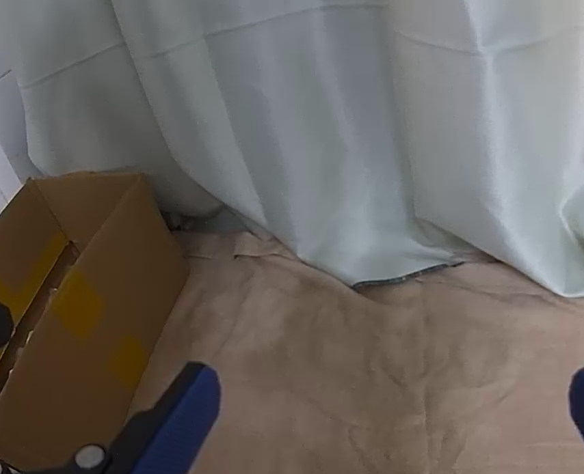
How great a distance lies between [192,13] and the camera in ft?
1.12

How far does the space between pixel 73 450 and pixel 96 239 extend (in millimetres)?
200

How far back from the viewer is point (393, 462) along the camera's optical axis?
1.086ft

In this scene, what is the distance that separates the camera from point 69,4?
329mm

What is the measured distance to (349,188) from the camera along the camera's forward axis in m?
0.48

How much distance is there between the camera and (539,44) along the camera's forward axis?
261 mm

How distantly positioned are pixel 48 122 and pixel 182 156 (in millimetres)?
181

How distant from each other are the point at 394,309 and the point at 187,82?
1.071ft

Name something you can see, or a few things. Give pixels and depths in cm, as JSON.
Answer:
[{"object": "pale green curtain", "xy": [428, 20], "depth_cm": 27.2}]

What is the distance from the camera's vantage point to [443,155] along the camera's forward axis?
354mm

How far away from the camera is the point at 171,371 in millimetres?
456

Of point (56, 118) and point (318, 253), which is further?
point (318, 253)

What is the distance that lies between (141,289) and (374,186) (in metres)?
0.29

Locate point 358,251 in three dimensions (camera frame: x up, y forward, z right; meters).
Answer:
(-0.017, 0.520, 0.083)

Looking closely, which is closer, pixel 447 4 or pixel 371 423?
pixel 447 4

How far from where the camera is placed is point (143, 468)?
0.242ft

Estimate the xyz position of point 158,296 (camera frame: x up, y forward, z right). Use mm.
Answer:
(-69, 487, -163)

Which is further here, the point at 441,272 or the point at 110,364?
the point at 441,272
